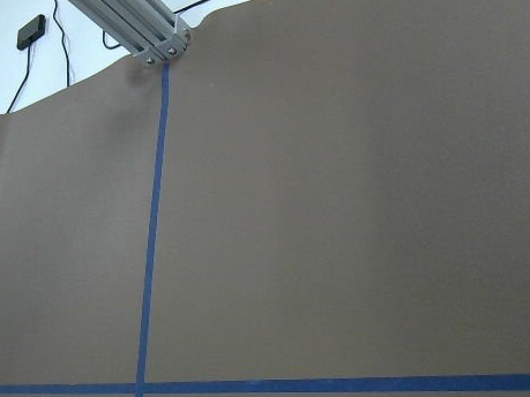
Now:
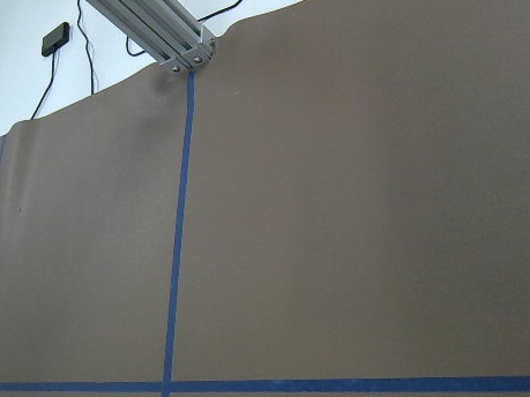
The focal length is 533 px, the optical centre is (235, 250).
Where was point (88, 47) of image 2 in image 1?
[64, 40]
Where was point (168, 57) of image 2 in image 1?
[141, 48]
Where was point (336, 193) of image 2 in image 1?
[313, 187]
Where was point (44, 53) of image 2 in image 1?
[19, 46]
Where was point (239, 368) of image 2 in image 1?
[214, 369]
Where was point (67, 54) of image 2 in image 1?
[43, 47]
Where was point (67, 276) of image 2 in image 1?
[40, 275]
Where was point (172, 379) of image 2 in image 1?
[146, 380]
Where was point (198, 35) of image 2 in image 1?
[172, 25]
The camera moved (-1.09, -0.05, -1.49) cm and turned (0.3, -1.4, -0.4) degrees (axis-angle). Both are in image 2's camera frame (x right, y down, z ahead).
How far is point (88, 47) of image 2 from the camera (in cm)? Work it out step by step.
Same point in image 1: (64, 40)
Lens distortion: small
Without the rotation = (64, 40) rotated by (-0.3, 1.4, 0.4) degrees = (80, 44)
Shift in x = 80 - 88 = -8 px, too small to triangulate
Depth: about 100.9 cm
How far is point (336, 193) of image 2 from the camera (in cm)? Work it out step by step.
Same point in image 1: (313, 187)
Lens distortion: small
Without the rotation = (313, 187) rotated by (-0.3, 1.4, 0.4) degrees = (327, 190)
Shift in x = 327 - 336 = -9 px, too small to triangulate
Depth: about 47.2 cm
